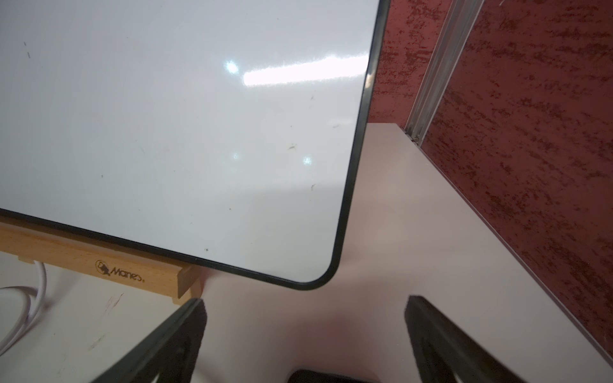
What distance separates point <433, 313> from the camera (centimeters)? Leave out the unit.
8.5
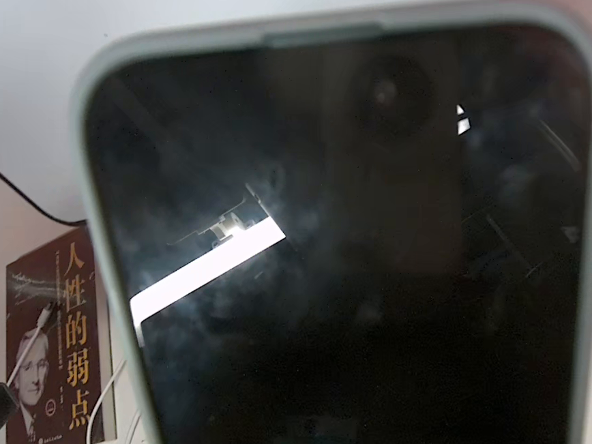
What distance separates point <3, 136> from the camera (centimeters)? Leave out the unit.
39.9
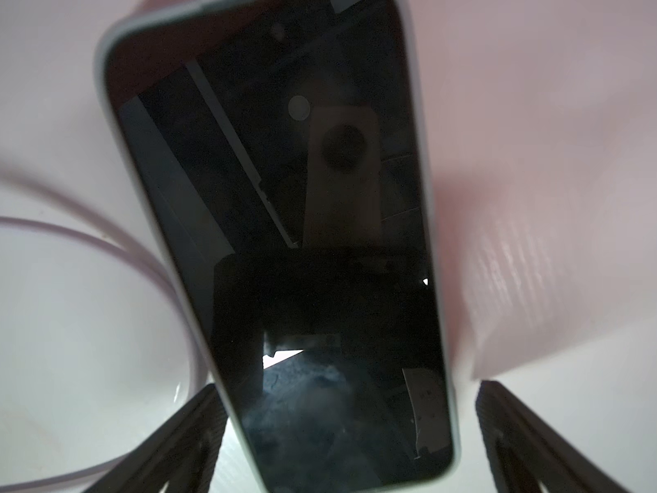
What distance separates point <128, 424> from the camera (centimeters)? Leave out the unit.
10.9
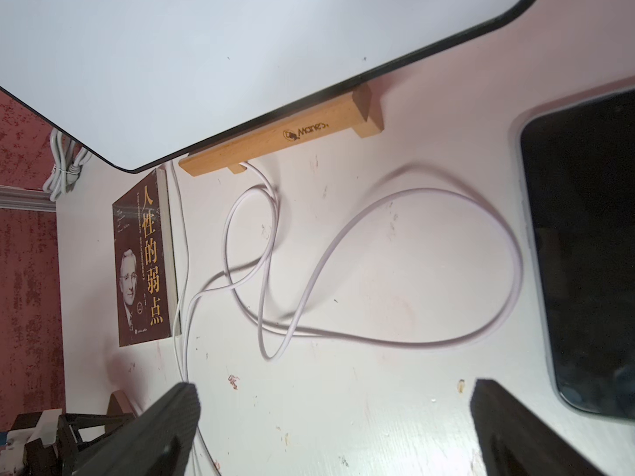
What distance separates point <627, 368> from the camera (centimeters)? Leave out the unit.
13.6
